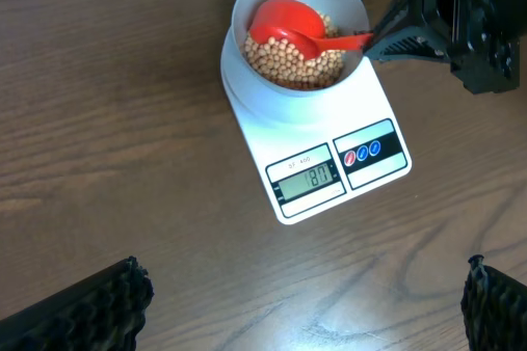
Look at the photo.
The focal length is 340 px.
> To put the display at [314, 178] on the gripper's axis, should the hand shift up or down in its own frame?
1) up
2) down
2
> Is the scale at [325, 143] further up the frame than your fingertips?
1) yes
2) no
1
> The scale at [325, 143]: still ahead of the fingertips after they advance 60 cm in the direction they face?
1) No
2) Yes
1
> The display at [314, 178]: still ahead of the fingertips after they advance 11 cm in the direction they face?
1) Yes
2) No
1
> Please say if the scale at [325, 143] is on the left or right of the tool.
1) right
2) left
1
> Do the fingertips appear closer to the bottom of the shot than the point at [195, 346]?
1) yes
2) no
2
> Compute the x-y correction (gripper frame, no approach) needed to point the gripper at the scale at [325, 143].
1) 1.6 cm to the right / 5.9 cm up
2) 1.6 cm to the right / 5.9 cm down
2
